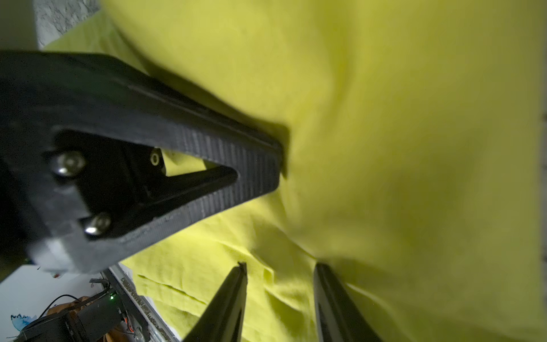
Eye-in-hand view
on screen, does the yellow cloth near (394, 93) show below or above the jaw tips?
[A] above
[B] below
[A]

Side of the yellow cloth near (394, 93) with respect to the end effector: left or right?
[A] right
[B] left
[A]

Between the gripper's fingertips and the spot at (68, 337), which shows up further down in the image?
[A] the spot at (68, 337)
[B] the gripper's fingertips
[A]

